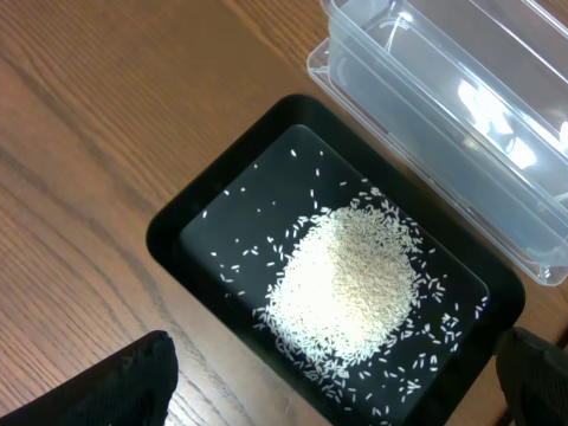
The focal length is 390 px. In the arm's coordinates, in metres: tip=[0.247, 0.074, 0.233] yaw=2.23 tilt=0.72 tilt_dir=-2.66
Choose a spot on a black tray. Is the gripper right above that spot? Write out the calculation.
Black tray: at (269, 165)
Spot straight below the gripper: (290, 322)
Gap right in the image: about -0.024 m
Gap up in the image: about 0.140 m
Image right, in the arm's axes = (cos(yaw), sin(yaw)) = (cos(2.23), sin(2.23)) = (-0.612, 0.790)
Image up, in the arm's axes = (-sin(yaw), cos(yaw)) = (-0.790, -0.612)
Move = gap right * image right + gap up * image up = -0.024 * (-0.612, 0.790) + 0.140 * (-0.790, -0.612) = (-0.096, -0.105) m
Goal = tip + move = (0.247, 0.074) + (-0.096, -0.105) = (0.151, -0.031) m
Distance to move = sqrt((-0.096)^2 + (-0.105)^2) = 0.142 m
Lined up (within 0.02 m)? 0.142 >= 0.02, so no
